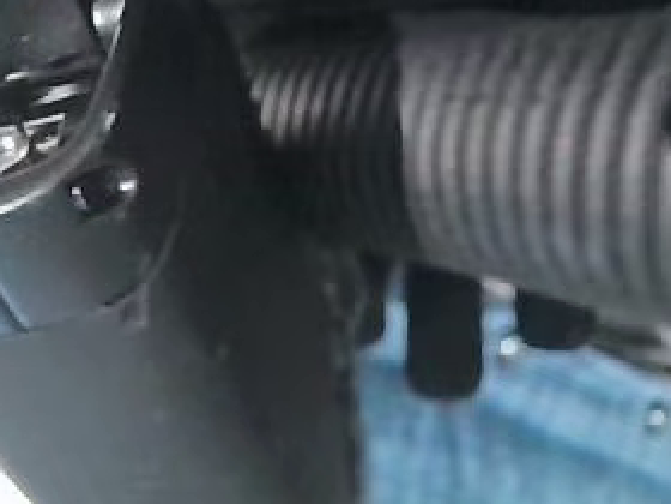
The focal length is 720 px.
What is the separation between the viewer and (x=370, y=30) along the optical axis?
0.07 meters

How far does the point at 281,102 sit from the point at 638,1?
0.113 ft

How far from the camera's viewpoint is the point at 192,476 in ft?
0.22

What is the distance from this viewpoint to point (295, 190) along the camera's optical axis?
0.07m

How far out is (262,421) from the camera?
2.69 inches

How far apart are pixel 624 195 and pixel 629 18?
15 millimetres

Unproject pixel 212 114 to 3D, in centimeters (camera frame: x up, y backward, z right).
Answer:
(1.2, -6.3, -1.1)

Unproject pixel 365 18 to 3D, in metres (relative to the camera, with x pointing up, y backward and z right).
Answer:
(0.024, -0.074, 0.003)

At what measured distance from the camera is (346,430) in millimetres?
81

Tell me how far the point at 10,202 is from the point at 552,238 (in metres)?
0.04

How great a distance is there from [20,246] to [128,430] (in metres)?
0.02

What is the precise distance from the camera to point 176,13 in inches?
2.41

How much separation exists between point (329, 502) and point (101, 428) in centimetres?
2.7

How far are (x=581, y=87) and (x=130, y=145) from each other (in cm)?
3.6

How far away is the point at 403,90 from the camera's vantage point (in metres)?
0.07

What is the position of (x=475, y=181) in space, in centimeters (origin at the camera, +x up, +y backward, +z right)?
(0.6, -6.3, 1.2)

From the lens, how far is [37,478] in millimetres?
67

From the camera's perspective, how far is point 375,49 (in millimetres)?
71
